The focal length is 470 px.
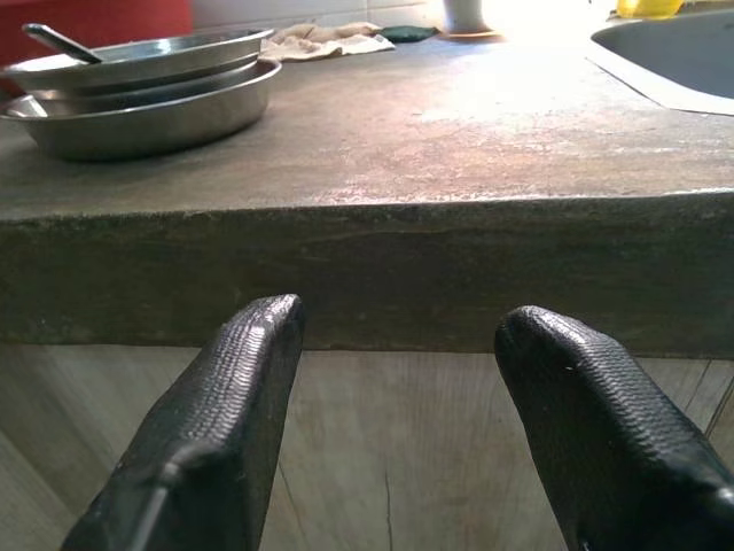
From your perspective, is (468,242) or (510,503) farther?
(510,503)

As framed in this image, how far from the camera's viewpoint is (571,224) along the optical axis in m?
0.17

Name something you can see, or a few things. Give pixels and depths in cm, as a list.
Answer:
- bowls (137, 96): 24.6 cm

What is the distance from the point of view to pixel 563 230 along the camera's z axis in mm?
174

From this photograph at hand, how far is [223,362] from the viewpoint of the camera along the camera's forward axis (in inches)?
2.75

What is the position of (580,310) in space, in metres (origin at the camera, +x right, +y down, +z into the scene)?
(0.084, 0.015, 0.191)

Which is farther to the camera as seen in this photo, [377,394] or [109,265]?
[377,394]

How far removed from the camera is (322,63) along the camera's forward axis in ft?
1.70

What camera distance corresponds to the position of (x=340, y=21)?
0.67m

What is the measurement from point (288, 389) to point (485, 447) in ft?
0.77

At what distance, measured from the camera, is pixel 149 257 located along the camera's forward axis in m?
0.21

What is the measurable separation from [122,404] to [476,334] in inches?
9.76

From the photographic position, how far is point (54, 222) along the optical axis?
0.682 ft

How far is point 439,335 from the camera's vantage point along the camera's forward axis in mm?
209

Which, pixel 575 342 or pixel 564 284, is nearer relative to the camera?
pixel 575 342

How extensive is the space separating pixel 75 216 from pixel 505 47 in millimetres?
434

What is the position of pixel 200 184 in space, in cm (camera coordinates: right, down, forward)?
(-8.4, -4.3, 22.4)
